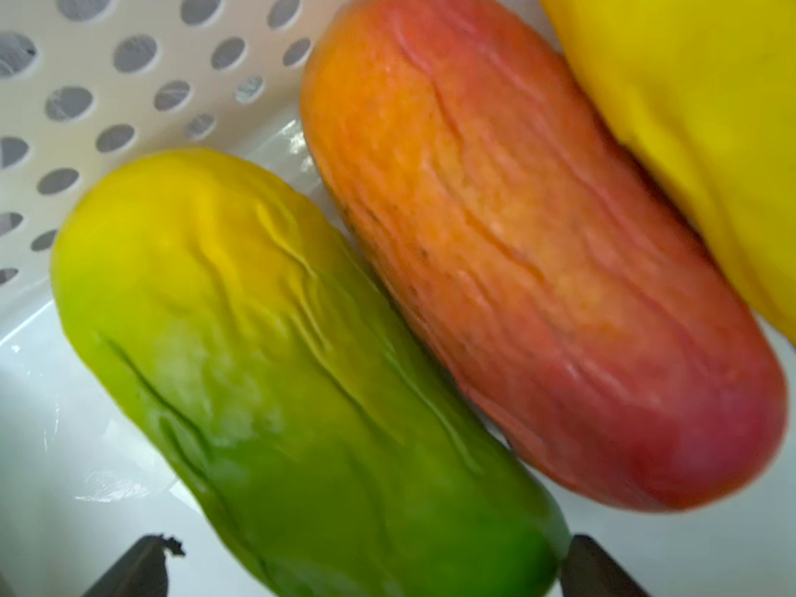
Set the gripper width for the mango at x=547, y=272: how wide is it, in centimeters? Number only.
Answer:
4.8
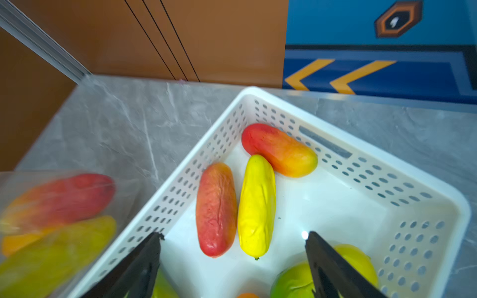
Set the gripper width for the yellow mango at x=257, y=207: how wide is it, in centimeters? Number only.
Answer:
4.9
